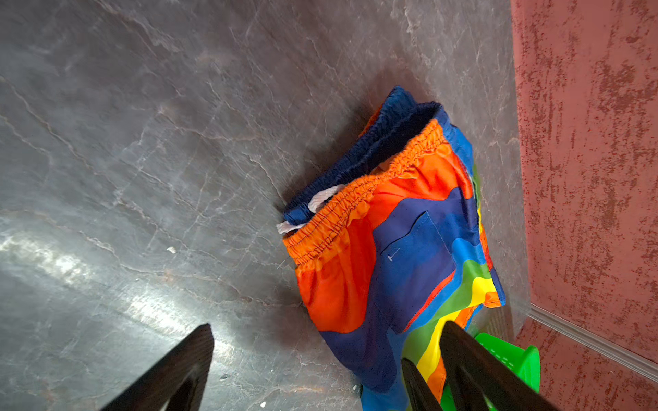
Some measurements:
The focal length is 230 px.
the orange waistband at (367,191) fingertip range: 10.4 centimetres
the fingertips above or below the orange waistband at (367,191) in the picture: below
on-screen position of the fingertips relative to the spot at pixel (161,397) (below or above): above
